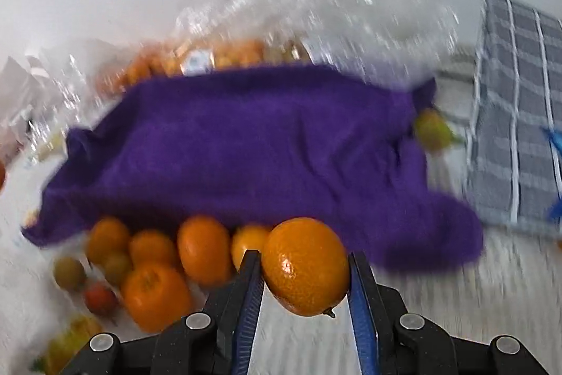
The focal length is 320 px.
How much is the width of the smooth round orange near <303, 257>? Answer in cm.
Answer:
2.9
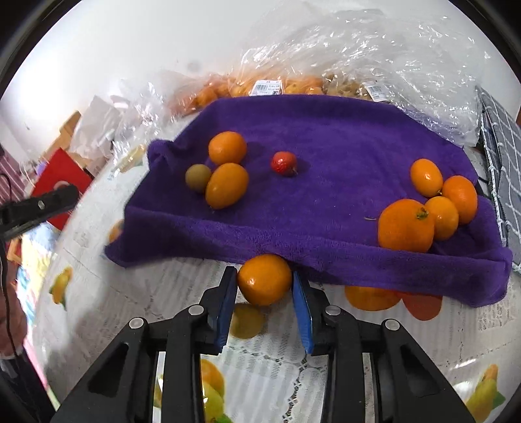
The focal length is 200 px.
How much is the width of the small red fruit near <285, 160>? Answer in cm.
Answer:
2.2
